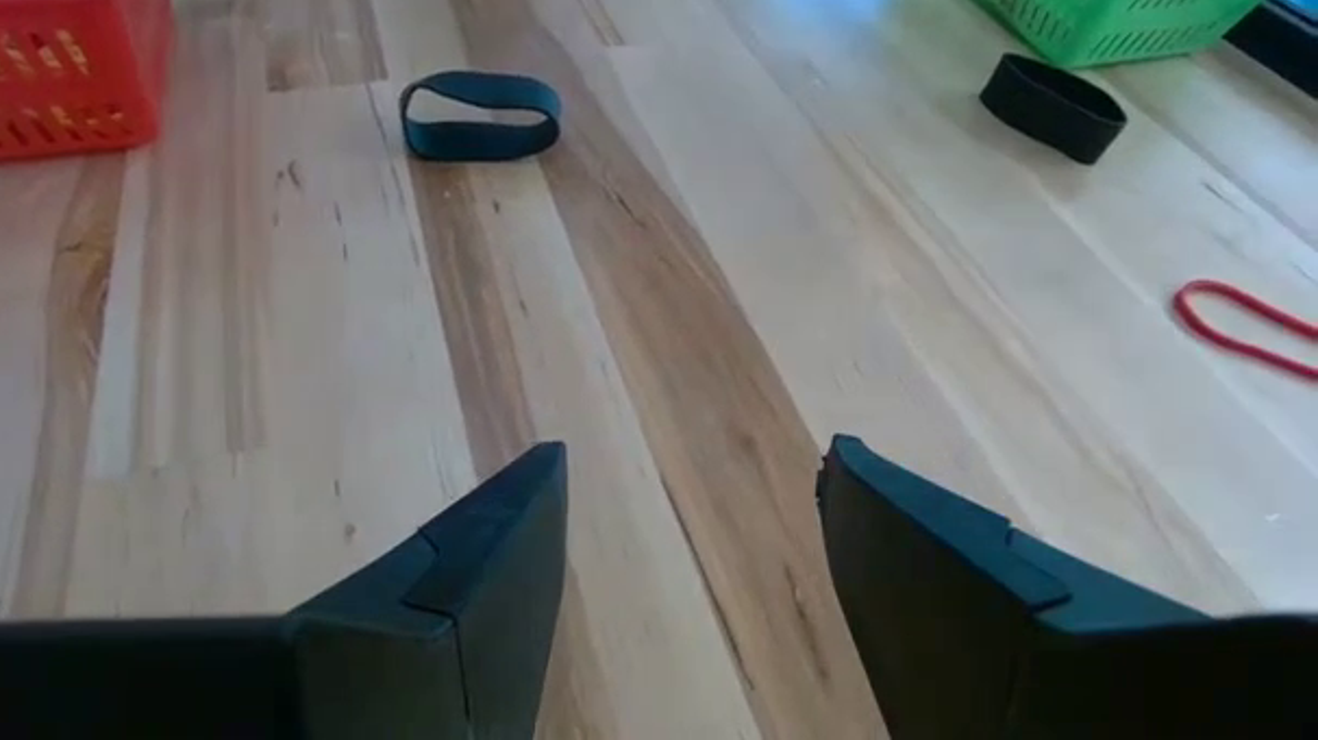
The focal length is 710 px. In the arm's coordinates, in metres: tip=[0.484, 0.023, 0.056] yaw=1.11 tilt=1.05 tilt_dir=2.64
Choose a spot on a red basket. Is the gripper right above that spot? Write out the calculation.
Red basket: at (48, 40)
Going straight down, the gripper lands at: (662, 610)
Offset right in the picture ≈ -0.174 m
Offset up in the picture ≈ 0.136 m
Picture right, in the arm's axes = (cos(yaw), sin(yaw)) = (cos(1.11), sin(1.11)) = (0.445, 0.896)
Picture up, in the arm's axes = (-sin(yaw), cos(yaw)) = (-0.896, 0.445)
Move = offset right * picture right + offset up * picture up = -0.174 * (0.445, 0.896) + 0.136 * (-0.896, 0.445) = (-0.199, -0.095) m
Target = tip + move = (0.484, 0.023) + (-0.199, -0.095) = (0.285, -0.072) m
Length of the move = sqrt((-0.199)^2 + (-0.095)^2) = 0.221 m
Lined up (within 0.02 m)? 0.221 >= 0.02, so no
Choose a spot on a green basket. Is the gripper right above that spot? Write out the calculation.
Green basket: at (1103, 9)
Going straight down, the gripper lands at: (662, 610)
Offset right in the picture ≈ 0.188 m
Offset up in the picture ≈ 0.240 m
Picture right, in the arm's axes = (cos(yaw), sin(yaw)) = (cos(1.11), sin(1.11)) = (0.445, 0.896)
Picture up, in the arm's axes = (-sin(yaw), cos(yaw)) = (-0.896, 0.445)
Move = offset right * picture right + offset up * picture up = 0.188 * (0.445, 0.896) + 0.240 * (-0.896, 0.445) = (-0.131, 0.275) m
Target = tip + move = (0.484, 0.023) + (-0.131, 0.275) = (0.353, 0.298) m
Length of the move = sqrt((-0.131)^2 + 0.275^2) = 0.305 m
Lined up (within 0.02 m)? 0.305 >= 0.02, so no
